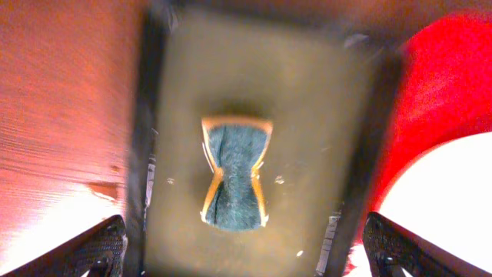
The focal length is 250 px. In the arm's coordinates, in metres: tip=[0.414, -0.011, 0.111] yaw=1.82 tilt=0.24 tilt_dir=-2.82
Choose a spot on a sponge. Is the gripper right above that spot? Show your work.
Sponge: pixel (236, 135)
Where the gripper would land: (248, 155)
Gap right in the picture ≈ -0.008 m
Gap up in the picture ≈ 0.016 m
Picture right, in the arm's axes = (cos(yaw), sin(yaw)) = (cos(1.82), sin(1.82)) = (-0.247, 0.969)
Picture up, in the arm's axes = (-sin(yaw), cos(yaw)) = (-0.969, -0.247)
Move = gap right · picture right + gap up · picture up = -0.008 · (-0.247, 0.969) + 0.016 · (-0.969, -0.247) = (-0.014, -0.012) m
New position = tip + move = (0.414, -0.011) + (-0.014, -0.012) = (0.400, -0.023) m
Length of the move = √((-0.014)² + (-0.012)²) = 0.018 m
Lined up (within 0.02 m)? 0.018 < 0.02, so yes
